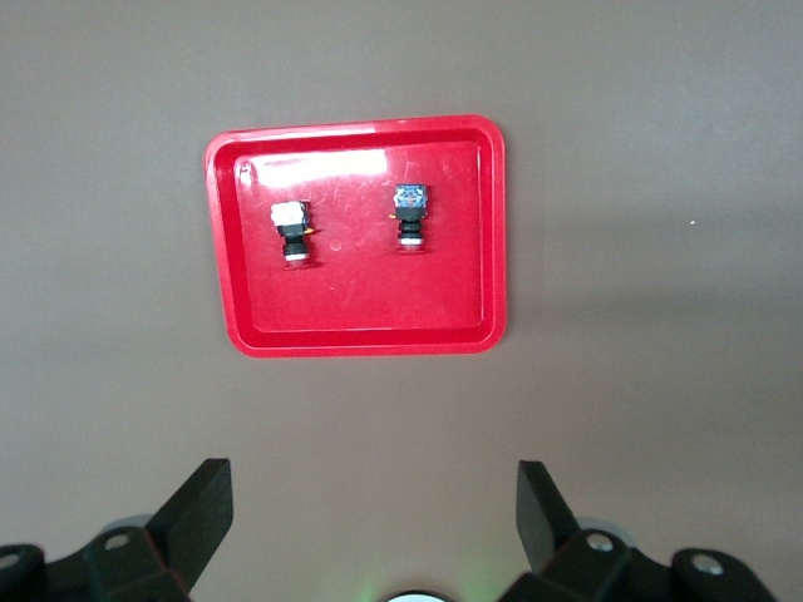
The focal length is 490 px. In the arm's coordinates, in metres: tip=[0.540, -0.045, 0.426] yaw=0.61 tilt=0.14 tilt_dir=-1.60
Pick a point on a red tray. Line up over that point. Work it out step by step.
Red tray: pixel (366, 297)
Spot straight below the gripper: (426, 286)
Gap right in the image: about -0.072 m
Gap up in the image: about -0.013 m
Image right, in the arm's axes = (cos(yaw), sin(yaw)) = (cos(0.61), sin(0.61)) = (0.820, 0.573)
Image up, in the arm's axes = (-sin(yaw), cos(yaw)) = (-0.573, 0.820)
Move = gap right * image right + gap up * image up = -0.072 * (0.820, 0.573) + (-0.013) * (-0.573, 0.820) = (-0.052, -0.052) m
Target = tip + move = (0.540, -0.045) + (-0.052, -0.052) = (0.488, -0.097) m
Distance to move = sqrt((-0.052)^2 + (-0.052)^2) = 0.074 m
Lined up before moving (within 0.02 m)? 0.074 >= 0.02, so no
